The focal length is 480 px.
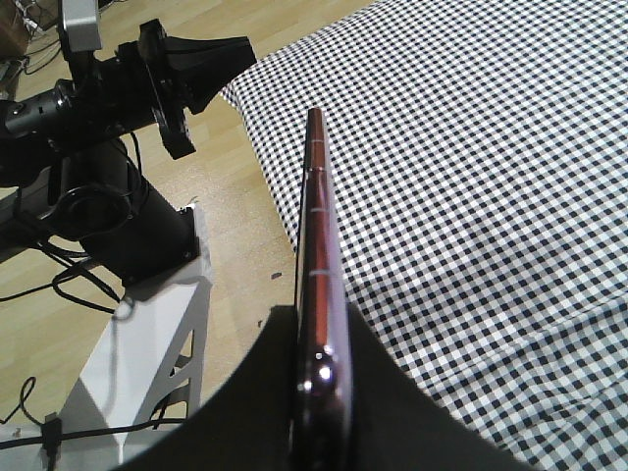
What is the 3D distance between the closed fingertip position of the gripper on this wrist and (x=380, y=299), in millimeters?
620

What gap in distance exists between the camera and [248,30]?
8.188 ft

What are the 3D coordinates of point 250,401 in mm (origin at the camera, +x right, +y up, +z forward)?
(-10, -29, 77)

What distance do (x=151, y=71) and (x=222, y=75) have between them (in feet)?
0.196

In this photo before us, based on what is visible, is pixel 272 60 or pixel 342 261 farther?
pixel 272 60

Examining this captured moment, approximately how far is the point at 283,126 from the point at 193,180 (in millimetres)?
922

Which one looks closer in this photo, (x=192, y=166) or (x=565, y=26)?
(x=565, y=26)

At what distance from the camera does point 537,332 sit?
634 mm

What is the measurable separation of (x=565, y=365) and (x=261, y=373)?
0.628 metres

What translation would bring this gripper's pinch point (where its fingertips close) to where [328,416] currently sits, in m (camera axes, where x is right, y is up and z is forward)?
(0.002, -0.001, -0.044)

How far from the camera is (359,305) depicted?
73.2 centimetres

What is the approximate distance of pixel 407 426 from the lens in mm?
68

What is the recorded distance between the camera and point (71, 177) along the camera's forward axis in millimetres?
430

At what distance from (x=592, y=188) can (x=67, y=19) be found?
2.330 feet

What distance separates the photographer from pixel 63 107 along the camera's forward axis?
39.6 cm

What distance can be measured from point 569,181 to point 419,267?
266mm

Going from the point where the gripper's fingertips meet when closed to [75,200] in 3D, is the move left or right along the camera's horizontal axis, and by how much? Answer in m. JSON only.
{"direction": "left", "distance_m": 0.211}

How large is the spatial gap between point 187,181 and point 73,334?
665mm

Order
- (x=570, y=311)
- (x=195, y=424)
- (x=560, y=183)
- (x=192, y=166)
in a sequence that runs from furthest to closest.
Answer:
(x=192, y=166), (x=560, y=183), (x=570, y=311), (x=195, y=424)

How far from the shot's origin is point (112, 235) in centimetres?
48.6

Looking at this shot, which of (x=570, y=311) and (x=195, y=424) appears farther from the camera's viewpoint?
(x=570, y=311)

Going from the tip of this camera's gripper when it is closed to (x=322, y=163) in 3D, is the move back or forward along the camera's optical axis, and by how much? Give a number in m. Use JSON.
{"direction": "forward", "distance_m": 0.026}

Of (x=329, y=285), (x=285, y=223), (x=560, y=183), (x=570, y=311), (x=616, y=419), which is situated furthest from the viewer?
(x=285, y=223)

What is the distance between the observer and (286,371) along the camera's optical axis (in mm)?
93

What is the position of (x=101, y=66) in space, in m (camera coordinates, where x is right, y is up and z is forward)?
(-0.174, 0.126, 0.400)

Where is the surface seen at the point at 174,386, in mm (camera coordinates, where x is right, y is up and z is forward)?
(-158, -189, 551)

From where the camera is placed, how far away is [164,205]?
526mm
